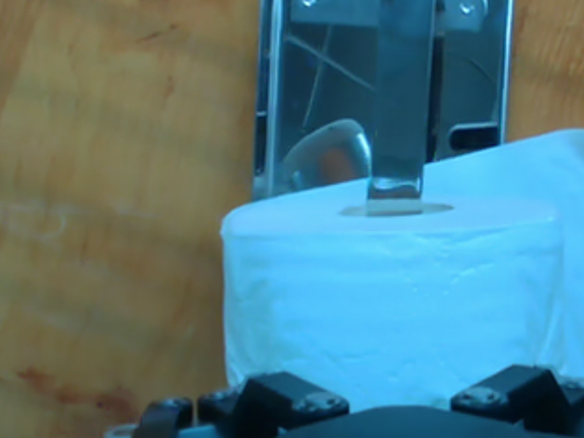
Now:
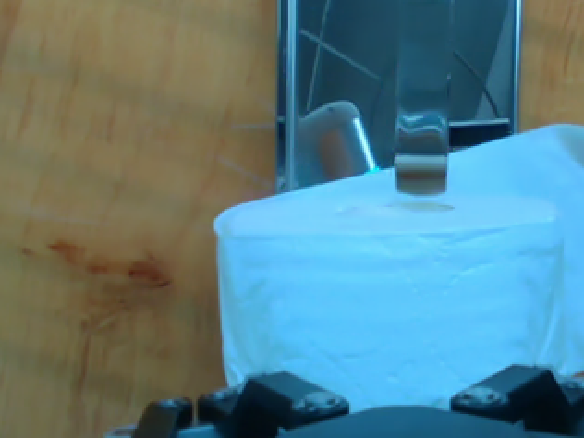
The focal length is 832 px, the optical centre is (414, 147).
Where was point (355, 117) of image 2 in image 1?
moved
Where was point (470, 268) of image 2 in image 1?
moved
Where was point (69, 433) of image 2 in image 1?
out of view
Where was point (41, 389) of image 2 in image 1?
out of view
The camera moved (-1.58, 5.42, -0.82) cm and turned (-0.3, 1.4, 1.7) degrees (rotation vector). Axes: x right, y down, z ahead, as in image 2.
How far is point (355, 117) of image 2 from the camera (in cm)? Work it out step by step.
Match in image 1: it moved, so can't triangulate
Depth by eye ≈ 34.0 cm
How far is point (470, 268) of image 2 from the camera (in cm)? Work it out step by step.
Match in image 1: it moved, so can't triangulate
Depth by eye ≈ 20.7 cm
